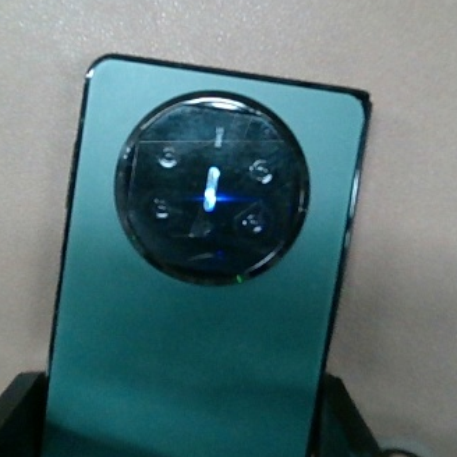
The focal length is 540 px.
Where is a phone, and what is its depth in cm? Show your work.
Pixel: (213, 181)
Edges: (59, 289), (330, 331)
Size in pixels = sqrt((330 - 59)**2 + (331 - 289)**2) = 274 px
Actual size ~ 6.8 cm
Depth = focal length * actual size / size in pixels = 540 * 6.8 / 274 = 13.4 cm
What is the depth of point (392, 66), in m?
0.141
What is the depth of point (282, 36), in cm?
14.1
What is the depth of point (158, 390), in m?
0.134
